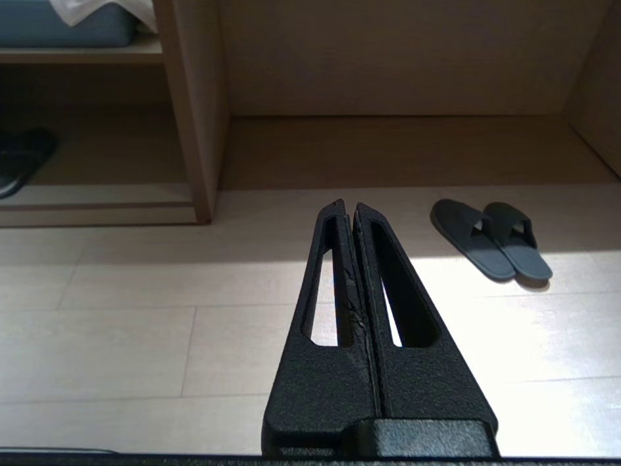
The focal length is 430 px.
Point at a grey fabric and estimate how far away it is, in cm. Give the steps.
Pixel: (454, 218)
Edge pixels: (438, 201), (514, 272)
Apparent size = √((514 − 438)² + (272 − 201)²) = 104 px
True size ≈ 25.9 cm
Depth = focal length × true size / apparent size = 430 × 25.9 / 104 = 107.1 cm
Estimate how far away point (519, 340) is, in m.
0.850
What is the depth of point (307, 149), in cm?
131.9
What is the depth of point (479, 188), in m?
1.198
